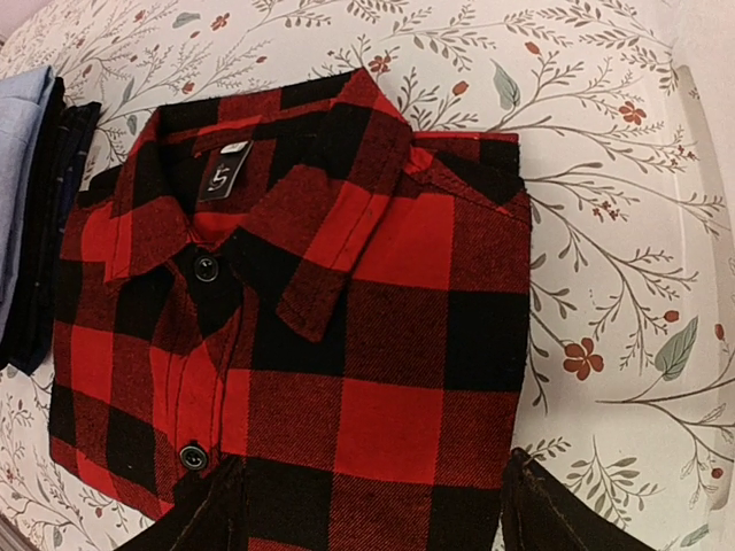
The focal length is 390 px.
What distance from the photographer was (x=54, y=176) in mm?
227

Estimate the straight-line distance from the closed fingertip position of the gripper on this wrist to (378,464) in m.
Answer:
0.044

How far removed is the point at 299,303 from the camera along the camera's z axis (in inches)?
5.80

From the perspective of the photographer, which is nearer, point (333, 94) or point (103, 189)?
point (333, 94)

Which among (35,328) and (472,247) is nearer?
(472,247)

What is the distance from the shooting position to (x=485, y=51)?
0.597ft

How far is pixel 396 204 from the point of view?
154 millimetres

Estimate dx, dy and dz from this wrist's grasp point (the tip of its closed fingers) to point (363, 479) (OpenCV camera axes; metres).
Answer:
(-0.004, 0.025, 0.040)

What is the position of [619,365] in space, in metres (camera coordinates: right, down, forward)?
(0.110, 0.041, 0.145)

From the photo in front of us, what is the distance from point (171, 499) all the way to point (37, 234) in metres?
0.218

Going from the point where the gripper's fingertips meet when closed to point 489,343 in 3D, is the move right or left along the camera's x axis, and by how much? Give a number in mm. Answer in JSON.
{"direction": "right", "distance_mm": 43}

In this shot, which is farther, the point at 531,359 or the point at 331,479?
the point at 531,359

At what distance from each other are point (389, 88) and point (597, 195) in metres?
0.118

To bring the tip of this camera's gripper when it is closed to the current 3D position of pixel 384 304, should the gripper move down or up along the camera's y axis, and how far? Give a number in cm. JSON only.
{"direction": "up", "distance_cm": 4.1}

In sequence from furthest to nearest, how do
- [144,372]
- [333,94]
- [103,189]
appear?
[103,189]
[333,94]
[144,372]

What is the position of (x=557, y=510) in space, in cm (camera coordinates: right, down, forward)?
(3.7, 4.7, 6.1)

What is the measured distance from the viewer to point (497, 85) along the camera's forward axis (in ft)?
0.583

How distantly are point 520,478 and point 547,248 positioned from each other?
11.0 cm

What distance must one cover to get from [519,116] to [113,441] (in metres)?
0.261

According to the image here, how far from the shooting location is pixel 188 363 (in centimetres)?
14.9

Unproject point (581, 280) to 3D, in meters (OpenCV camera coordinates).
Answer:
(0.093, 0.003, 0.155)

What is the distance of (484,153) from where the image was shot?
161mm

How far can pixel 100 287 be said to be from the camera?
17.6 cm

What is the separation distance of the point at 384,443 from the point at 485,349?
0.051m

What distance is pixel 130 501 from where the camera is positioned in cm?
15.4

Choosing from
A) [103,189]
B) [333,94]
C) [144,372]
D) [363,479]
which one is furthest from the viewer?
[103,189]

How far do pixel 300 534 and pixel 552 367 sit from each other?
0.126 m
